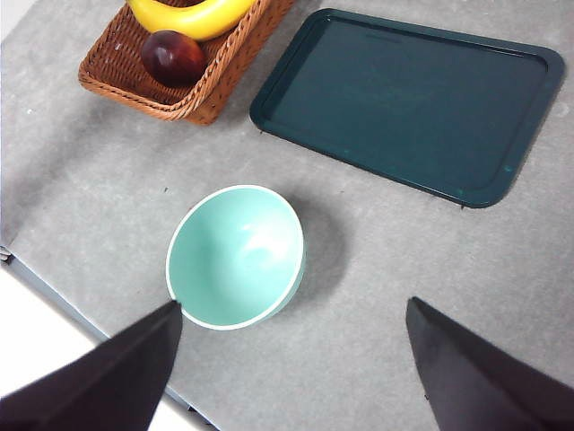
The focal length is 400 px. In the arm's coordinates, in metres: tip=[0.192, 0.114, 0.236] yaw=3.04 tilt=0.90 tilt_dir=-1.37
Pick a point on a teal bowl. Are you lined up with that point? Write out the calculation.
Teal bowl: at (236, 258)
Going straight down, the gripper lands at: (393, 379)
Error right in the picture ≈ -0.129 m
Error up in the picture ≈ 0.103 m
Picture right, in the arm's axes = (cos(yaw), sin(yaw)) = (cos(3.04), sin(3.04)) = (-0.995, 0.101)
Picture up, in the arm's axes = (-sin(yaw), cos(yaw)) = (-0.101, -0.995)
Move = error right * picture right + error up * picture up = -0.129 * (-0.995, 0.101) + 0.103 * (-0.101, -0.995) = (0.118, -0.116) m
Goal = tip + move = (0.192, 0.114) + (0.118, -0.116) = (0.310, -0.002) m
Distance to move = sqrt(0.118^2 + (-0.116)^2) = 0.165 m
Lined up (within 0.02 m)? 0.165 >= 0.02, so no
